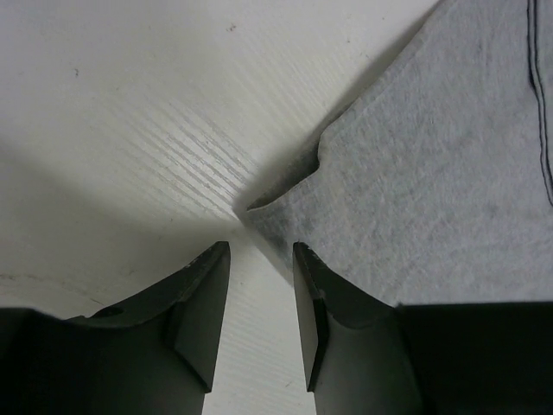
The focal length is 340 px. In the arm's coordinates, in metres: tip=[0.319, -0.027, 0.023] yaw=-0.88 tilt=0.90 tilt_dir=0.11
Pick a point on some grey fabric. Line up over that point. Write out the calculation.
Grey fabric: pixel (423, 205)
Spot straight below the gripper: (245, 243)
Gap right in the picture ≈ 0.139 m
Gap up in the picture ≈ 0.006 m
Picture right, in the arm's axes = (cos(yaw), sin(yaw)) = (cos(-0.88), sin(-0.88)) = (0.637, -0.771)
Picture up, in the arm's axes = (-sin(yaw), cos(yaw)) = (0.771, 0.637)
Move = gap right × picture right + gap up × picture up = 0.139 × (0.637, -0.771) + 0.006 × (0.771, 0.637) = (0.093, -0.103) m
Goal = tip + move = (0.319, -0.027) + (0.093, -0.103) = (0.412, -0.130) m
Distance to move = √(0.093² + (-0.103)²) = 0.139 m
Already lined up (within 0.02 m)? 0.139 ≥ 0.02, so no
